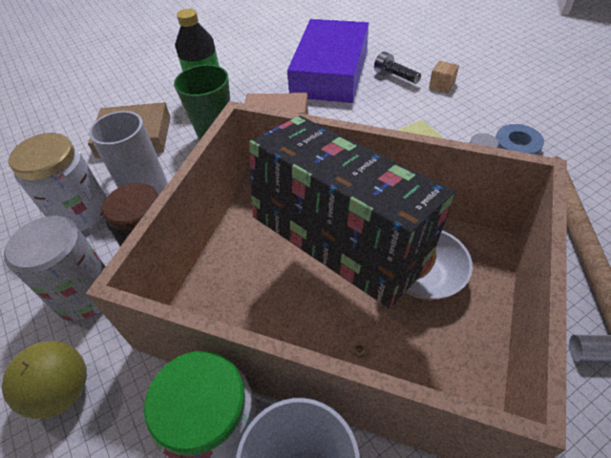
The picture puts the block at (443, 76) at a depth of 74.1 centimeters.
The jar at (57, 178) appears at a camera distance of 53.7 centimeters.
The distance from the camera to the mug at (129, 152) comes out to 56.5 centimeters.
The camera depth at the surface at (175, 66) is 86.2 centimeters.
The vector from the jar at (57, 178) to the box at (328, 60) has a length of 45.3 centimeters.
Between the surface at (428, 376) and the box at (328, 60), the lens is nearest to the surface at (428, 376).
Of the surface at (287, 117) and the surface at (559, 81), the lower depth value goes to the surface at (287, 117).
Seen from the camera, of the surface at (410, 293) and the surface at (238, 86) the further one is the surface at (238, 86).
